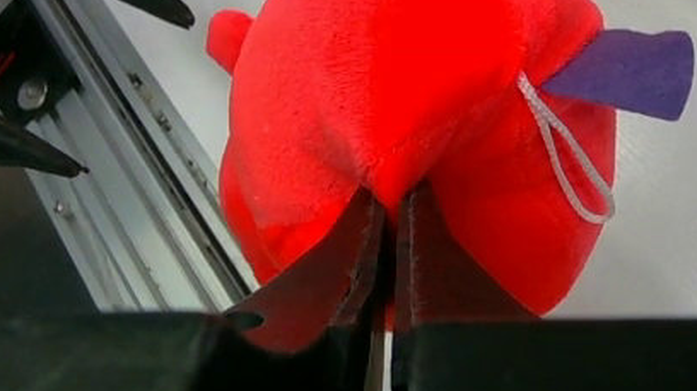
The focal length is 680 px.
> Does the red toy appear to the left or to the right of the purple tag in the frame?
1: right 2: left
2: left
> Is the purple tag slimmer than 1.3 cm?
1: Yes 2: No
2: No
